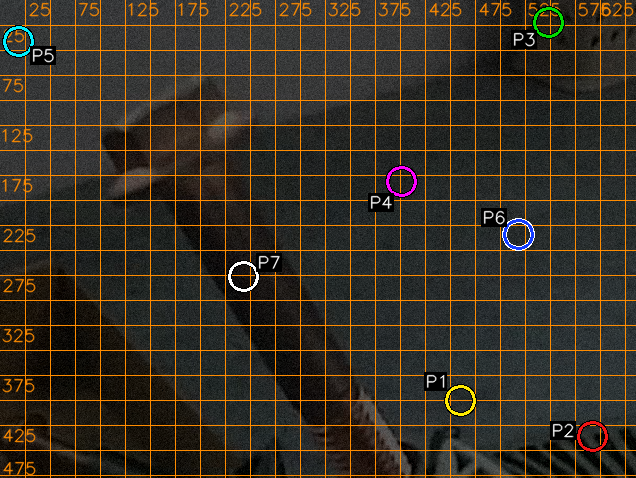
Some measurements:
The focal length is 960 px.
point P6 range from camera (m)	0.502
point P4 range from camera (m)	0.545
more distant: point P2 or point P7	point P2
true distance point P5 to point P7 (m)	0.399
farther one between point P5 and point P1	point P5
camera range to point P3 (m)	0.640
